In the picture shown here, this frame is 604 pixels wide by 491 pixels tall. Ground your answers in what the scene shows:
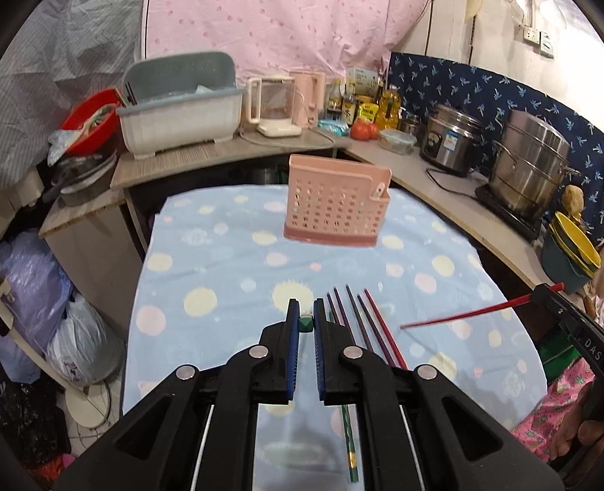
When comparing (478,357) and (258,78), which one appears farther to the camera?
(258,78)

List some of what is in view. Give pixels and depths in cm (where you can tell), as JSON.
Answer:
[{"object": "rice cooker", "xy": [450, 140], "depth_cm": 73.6}, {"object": "blue dotted cloth", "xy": [228, 263], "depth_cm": 39.4}, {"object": "pink perforated utensil holder", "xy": [337, 206], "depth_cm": 41.1}, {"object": "steel steamer pot", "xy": [531, 166]}, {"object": "grey dish rack", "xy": [181, 115], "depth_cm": 55.4}, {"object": "counter", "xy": [422, 173], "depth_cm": 75.6}]

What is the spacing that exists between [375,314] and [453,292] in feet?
0.589

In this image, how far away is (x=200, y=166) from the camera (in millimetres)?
587

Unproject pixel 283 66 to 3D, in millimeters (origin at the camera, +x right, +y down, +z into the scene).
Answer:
(-88, -796, 847)

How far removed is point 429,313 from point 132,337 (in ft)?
1.484

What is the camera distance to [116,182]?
476 mm

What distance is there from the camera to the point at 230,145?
2.250 ft

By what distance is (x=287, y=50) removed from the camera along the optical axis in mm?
793

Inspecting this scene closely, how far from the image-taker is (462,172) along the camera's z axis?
0.803 meters

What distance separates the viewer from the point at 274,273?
0.389 m

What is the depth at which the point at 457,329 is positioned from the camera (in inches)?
12.57

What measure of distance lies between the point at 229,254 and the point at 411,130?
107.5 centimetres

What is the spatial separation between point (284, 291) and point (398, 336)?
0.607ft

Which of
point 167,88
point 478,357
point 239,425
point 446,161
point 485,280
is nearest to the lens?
point 239,425

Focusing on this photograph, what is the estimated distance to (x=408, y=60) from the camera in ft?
3.101

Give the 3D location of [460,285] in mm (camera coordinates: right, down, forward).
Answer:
(314, 81, 396)

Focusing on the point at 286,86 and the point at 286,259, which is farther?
the point at 286,86
